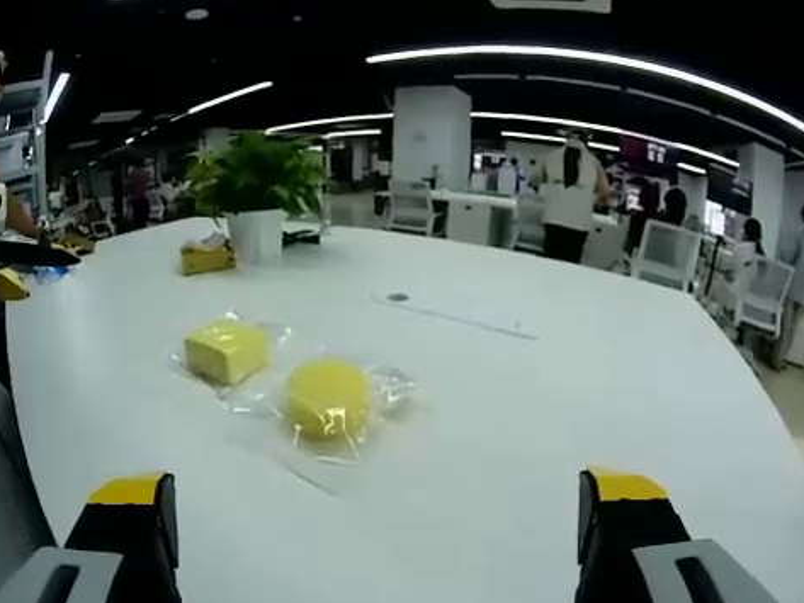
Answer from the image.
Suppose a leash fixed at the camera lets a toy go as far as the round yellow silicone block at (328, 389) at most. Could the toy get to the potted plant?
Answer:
no
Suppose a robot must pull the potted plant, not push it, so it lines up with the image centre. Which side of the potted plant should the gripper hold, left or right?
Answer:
right
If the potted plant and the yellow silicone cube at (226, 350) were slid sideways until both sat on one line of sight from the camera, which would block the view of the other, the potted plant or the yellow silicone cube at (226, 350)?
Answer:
the yellow silicone cube
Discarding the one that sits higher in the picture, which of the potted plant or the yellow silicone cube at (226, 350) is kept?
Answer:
the yellow silicone cube
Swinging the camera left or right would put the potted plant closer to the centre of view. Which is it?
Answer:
left
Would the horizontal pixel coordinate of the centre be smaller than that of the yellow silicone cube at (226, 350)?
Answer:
no
